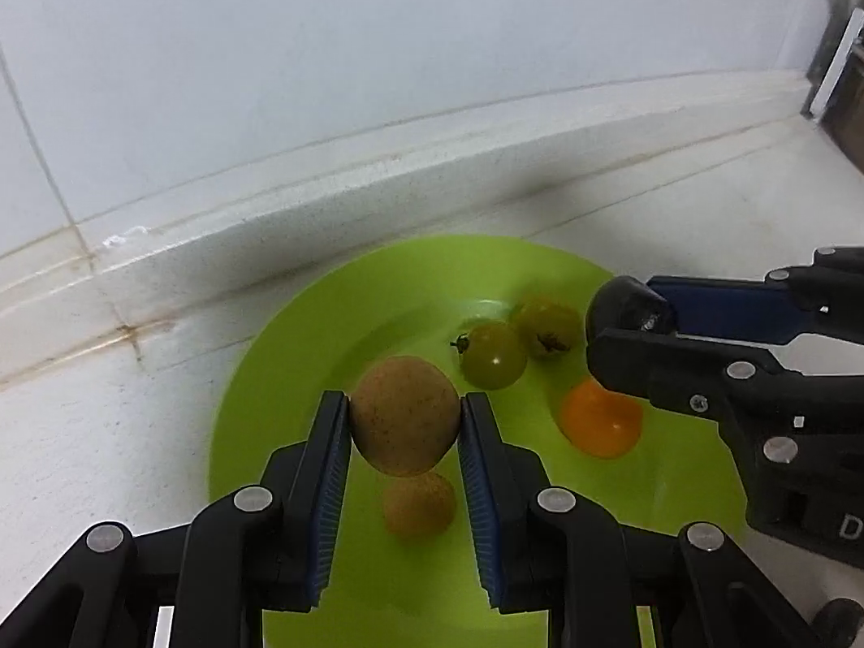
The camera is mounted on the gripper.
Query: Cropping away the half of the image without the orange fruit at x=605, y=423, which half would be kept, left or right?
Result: right
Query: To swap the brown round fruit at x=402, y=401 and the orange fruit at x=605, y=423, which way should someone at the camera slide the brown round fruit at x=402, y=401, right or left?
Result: right
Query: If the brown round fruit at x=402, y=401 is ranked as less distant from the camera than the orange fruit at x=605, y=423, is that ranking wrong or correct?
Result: correct
